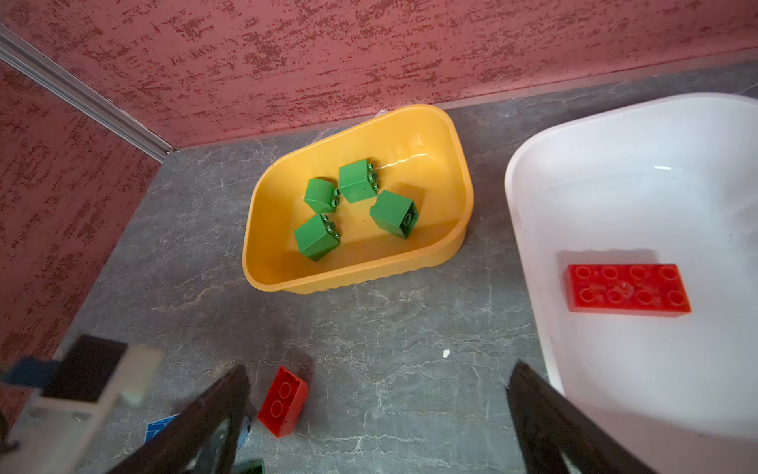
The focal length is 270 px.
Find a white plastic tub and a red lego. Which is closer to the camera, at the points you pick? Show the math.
White plastic tub: pixel (633, 185), depth ≈ 23.0 cm
Red lego: pixel (643, 290), depth ≈ 18.4 cm
Compare the depths: 18.4 < 23.0
Answer: red lego
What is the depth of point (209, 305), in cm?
37.3
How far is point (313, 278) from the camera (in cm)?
24.3
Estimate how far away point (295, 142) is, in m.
0.449
